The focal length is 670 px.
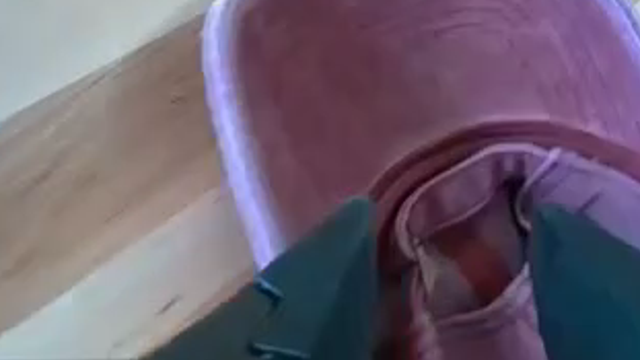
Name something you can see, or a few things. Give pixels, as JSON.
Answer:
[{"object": "hat", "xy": [443, 95]}]

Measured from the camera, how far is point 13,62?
17.1cm

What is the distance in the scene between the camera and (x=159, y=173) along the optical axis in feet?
0.625

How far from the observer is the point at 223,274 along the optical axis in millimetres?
201

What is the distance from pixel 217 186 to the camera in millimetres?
199

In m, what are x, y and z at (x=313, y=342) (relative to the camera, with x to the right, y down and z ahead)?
(0.000, 0.015, 0.063)

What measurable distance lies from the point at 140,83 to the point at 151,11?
2.0 cm

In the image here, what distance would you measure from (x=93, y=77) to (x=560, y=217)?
0.430 feet

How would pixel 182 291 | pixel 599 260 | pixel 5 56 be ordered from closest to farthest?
pixel 599 260, pixel 5 56, pixel 182 291

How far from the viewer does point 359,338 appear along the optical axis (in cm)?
8.8

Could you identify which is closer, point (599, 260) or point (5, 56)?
point (599, 260)

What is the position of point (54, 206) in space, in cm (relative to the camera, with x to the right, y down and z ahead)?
(-6.6, 0.6, 17.8)

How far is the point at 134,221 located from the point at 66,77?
42 mm

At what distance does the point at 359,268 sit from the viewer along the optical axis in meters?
0.084

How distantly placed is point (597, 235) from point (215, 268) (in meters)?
0.131

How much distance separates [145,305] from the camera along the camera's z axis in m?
0.191

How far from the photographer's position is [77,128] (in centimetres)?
17.9
